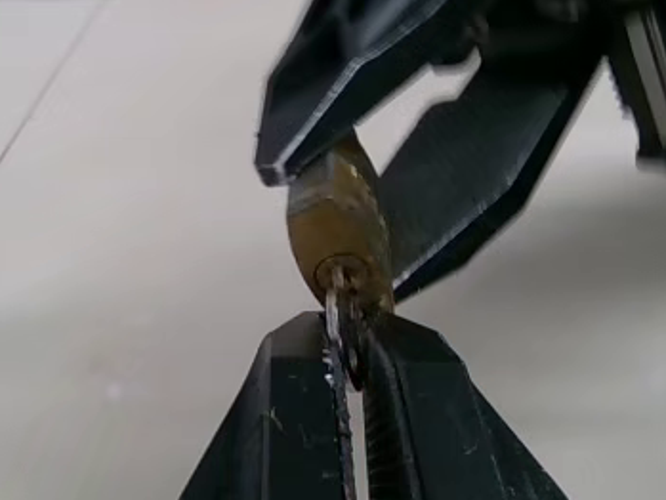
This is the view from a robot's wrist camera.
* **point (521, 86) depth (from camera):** 14.4 centimeters
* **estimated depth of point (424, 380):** 7.6 centimeters
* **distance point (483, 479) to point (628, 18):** 10.0 centimeters
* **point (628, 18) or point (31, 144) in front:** point (628, 18)
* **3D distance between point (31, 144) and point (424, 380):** 34.9 centimeters
